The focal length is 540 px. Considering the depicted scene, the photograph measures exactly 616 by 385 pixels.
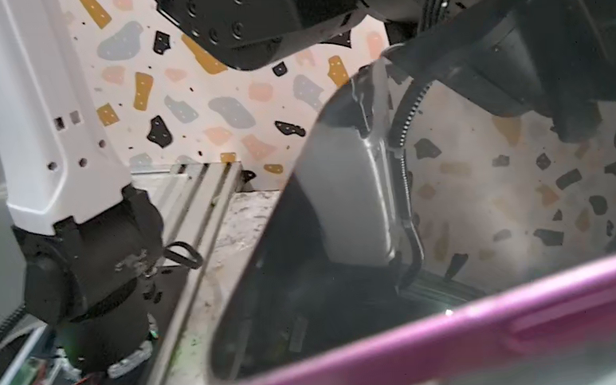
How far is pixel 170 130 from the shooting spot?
78.3 centimetres

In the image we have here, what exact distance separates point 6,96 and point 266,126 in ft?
1.33

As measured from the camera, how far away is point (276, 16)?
0.648ft

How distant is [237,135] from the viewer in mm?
780

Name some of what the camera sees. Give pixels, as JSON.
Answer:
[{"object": "phone", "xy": [519, 321]}]

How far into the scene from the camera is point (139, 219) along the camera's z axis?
460 millimetres

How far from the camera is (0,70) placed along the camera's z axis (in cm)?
37.7

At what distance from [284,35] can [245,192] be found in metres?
0.54

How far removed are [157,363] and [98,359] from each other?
46 millimetres

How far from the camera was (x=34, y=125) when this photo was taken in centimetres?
39.2

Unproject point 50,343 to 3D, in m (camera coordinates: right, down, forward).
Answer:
(-0.207, 0.115, 0.546)

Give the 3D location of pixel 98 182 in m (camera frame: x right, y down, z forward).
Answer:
(-0.139, -0.010, 0.428)

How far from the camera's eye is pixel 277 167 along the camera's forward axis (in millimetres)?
797

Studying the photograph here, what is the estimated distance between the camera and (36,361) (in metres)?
0.54
